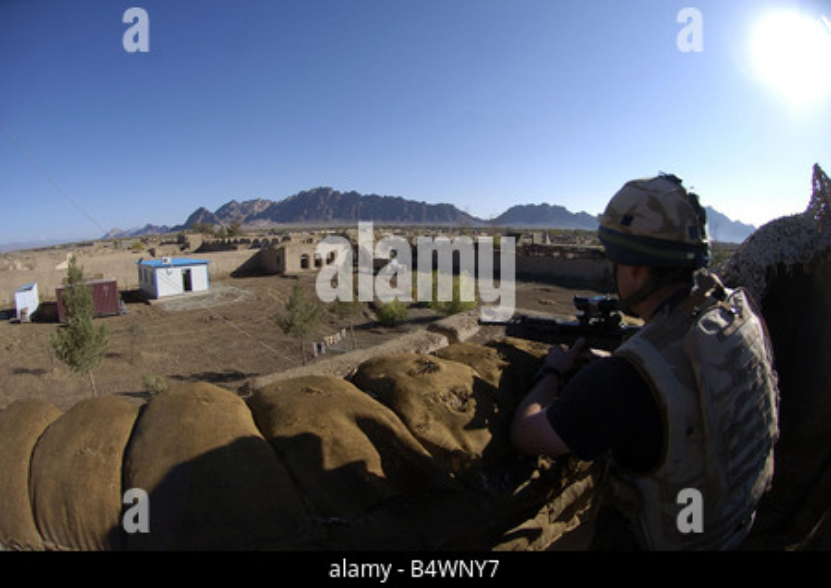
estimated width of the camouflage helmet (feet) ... 0.8
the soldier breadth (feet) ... 1.8
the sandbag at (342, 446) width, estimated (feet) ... 1.0
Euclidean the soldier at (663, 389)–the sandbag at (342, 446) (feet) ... 2.4
